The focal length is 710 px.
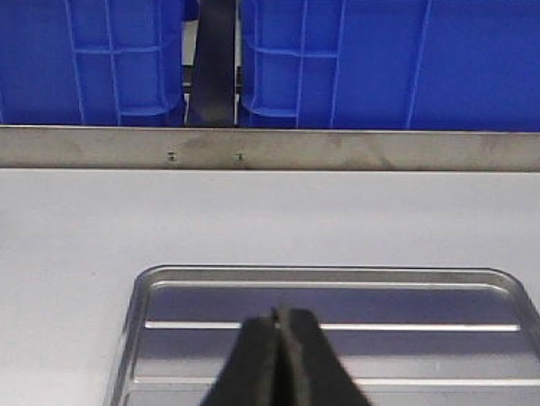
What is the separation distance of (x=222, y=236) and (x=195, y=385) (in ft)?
0.481

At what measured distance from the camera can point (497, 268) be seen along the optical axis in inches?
18.57

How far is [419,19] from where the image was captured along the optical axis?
52.9cm

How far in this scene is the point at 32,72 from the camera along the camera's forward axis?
1.796 ft

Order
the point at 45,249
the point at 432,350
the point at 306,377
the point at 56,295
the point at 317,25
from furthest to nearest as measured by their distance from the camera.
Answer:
1. the point at 317,25
2. the point at 45,249
3. the point at 56,295
4. the point at 432,350
5. the point at 306,377

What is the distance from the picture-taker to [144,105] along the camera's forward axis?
1.867 feet

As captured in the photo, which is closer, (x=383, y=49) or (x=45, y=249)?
(x=45, y=249)

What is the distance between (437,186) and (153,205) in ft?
0.740

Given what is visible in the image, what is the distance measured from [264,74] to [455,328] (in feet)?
0.833

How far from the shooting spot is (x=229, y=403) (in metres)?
0.086

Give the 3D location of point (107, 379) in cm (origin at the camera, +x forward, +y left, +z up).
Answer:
(37.5, 8.5, -9.2)

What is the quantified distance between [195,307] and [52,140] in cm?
22.9

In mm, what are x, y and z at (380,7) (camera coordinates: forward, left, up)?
(523, -82, 145)

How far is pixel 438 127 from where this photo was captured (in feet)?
1.932

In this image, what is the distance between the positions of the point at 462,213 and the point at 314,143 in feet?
0.430

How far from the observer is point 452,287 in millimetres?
447

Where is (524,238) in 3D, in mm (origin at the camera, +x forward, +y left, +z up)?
(504, -180, -25)

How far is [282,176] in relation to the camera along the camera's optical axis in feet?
1.897

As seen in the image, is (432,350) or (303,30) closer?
(432,350)

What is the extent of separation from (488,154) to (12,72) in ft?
1.273

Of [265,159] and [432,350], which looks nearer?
[432,350]

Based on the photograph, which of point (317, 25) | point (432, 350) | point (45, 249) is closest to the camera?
point (432, 350)

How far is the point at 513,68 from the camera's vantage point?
1.823 ft
